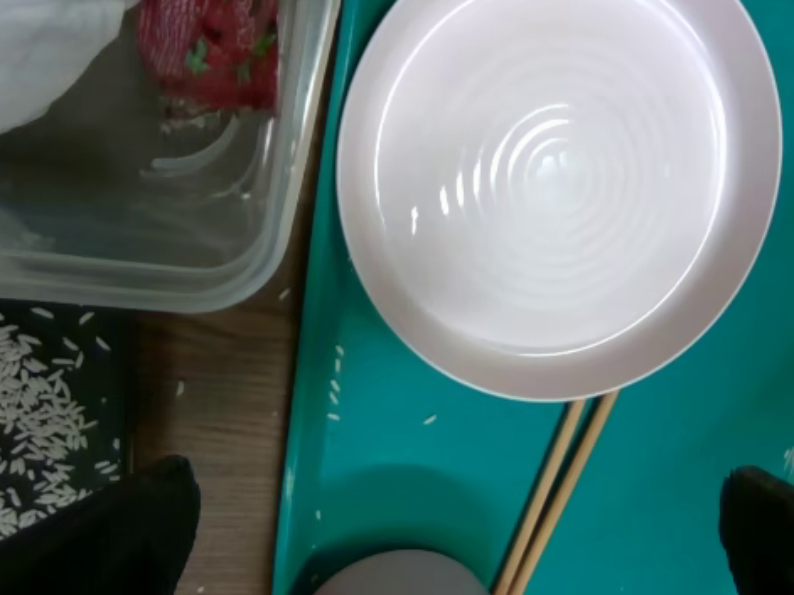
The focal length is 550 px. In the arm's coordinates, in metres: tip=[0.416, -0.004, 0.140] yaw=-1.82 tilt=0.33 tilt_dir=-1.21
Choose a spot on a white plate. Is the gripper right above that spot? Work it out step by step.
White plate: at (558, 154)
Where the gripper would land: (373, 296)
Error right in the image: about 0.080 m
Error up in the image: about 0.053 m
Image right, in the arm's axes = (cos(yaw), sin(yaw)) = (cos(-1.82), sin(-1.82)) = (-0.247, -0.969)
Image up, in the arm's axes = (-sin(yaw), cos(yaw)) = (0.969, -0.247)
Move = error right * image right + error up * image up = 0.080 * (-0.247, -0.969) + 0.053 * (0.969, -0.247) = (0.032, -0.091) m
Target = tip + move = (0.416, -0.004) + (0.032, -0.091) = (0.448, -0.095) m
Length of the move = sqrt(0.032^2 + (-0.091)^2) = 0.096 m
Lined up (within 0.02 m)? 0.096 >= 0.02, so no
